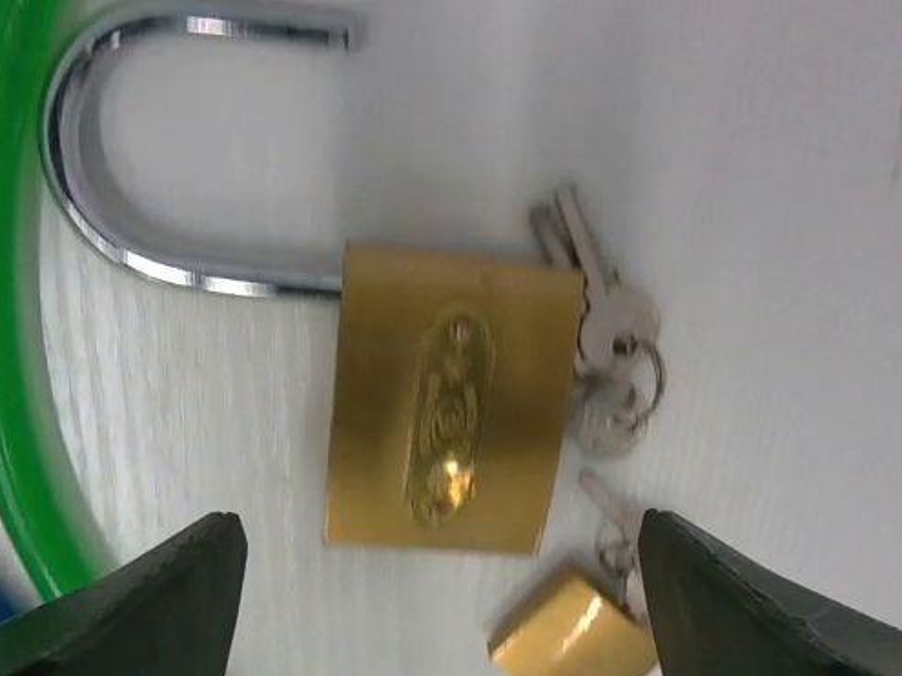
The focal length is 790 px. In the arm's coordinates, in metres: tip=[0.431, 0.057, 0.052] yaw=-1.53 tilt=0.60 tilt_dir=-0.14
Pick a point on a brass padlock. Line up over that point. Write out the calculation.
Brass padlock: pixel (456, 345)
Spot straight below the gripper: (427, 476)
Offset right in the image ≈ 0.006 m
Offset up in the image ≈ 0.030 m
Image right, in the arm's axes = (cos(yaw), sin(yaw)) = (cos(-1.53), sin(-1.53)) = (0.041, -0.999)
Image up, in the arm's axes = (-sin(yaw), cos(yaw)) = (0.999, 0.041)
Move = offset right × image right + offset up × image up = 0.006 × (0.041, -0.999) + 0.030 × (0.999, 0.041) = (0.030, -0.005) m
New position = tip + move = (0.431, 0.057) + (0.030, -0.005) = (0.461, 0.052) m
Distance to move = √(0.030² + (-0.005)²) = 0.030 m
Lined up before the move (within 0.02 m)? 0.030 ≥ 0.02, so no
